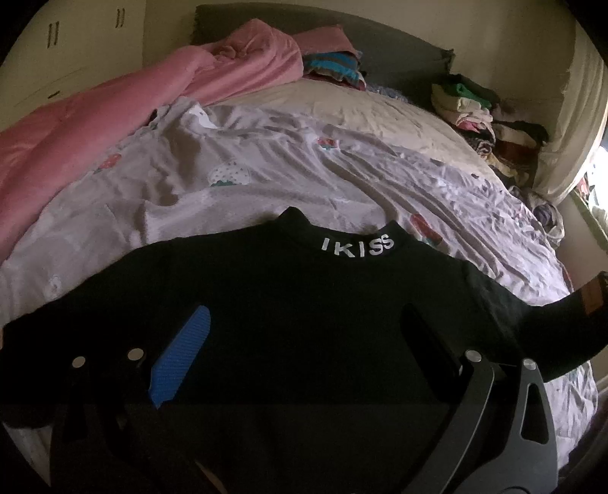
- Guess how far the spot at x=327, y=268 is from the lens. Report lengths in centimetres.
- 22.2 cm
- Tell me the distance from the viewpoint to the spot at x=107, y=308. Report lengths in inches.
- 5.7 in
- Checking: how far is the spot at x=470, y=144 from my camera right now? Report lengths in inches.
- 44.9 in
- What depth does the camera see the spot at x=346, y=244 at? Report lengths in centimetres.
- 24.8 cm
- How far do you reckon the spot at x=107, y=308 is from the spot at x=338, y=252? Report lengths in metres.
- 0.233 m
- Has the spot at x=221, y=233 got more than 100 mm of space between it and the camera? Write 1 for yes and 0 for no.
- 1
